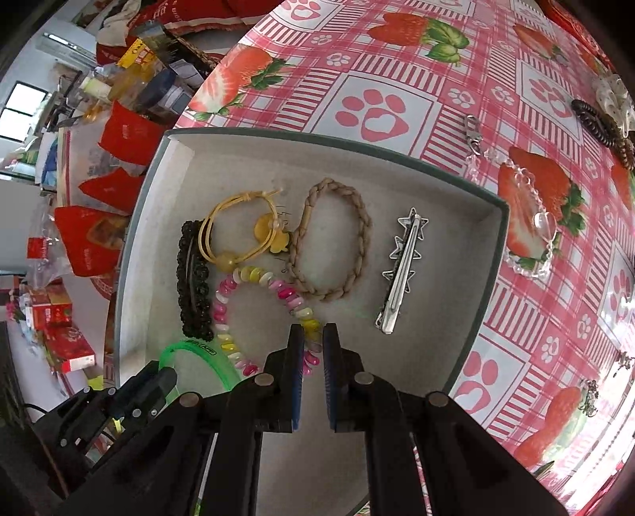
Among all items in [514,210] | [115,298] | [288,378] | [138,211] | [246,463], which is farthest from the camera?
[115,298]

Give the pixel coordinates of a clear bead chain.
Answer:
(532, 222)

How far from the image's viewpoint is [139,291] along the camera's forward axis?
158 millimetres

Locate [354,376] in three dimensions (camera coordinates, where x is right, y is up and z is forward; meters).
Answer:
(0.015, -0.038, 0.081)

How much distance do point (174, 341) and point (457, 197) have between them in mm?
209

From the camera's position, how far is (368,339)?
0.408 feet

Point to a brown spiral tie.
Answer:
(603, 131)

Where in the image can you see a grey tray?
[480, 306]

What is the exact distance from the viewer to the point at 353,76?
0.442ft

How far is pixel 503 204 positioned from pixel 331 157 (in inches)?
3.39

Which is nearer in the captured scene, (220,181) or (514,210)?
(514,210)

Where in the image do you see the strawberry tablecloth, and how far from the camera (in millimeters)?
(381, 107), 129 millimeters

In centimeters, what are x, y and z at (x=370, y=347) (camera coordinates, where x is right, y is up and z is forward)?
(3.1, -4.1, 12.4)

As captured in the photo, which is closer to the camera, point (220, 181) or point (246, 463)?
point (246, 463)

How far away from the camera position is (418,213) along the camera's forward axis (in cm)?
11.8

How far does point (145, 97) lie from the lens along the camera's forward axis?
0.30 meters

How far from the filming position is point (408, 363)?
0.387 feet

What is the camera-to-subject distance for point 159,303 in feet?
0.56

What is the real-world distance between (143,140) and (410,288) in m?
0.43

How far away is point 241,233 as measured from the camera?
5.64 inches

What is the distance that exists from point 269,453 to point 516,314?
0.19 m

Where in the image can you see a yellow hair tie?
[242, 234]

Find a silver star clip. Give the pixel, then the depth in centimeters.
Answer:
(403, 270), 11.6 centimeters
